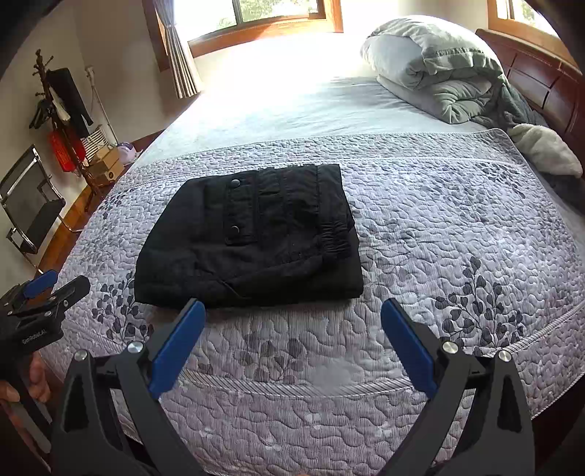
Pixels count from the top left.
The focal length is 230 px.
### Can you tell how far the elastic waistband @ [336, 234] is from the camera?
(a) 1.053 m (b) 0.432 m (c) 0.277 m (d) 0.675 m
c

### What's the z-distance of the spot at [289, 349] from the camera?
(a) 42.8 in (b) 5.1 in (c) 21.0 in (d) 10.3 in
d

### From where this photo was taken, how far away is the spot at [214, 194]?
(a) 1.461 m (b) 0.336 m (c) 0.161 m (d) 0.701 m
b

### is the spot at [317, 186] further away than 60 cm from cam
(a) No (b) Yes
a

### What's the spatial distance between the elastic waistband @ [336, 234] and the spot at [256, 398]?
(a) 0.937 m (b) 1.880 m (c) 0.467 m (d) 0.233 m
d

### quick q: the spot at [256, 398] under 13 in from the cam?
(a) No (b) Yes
b

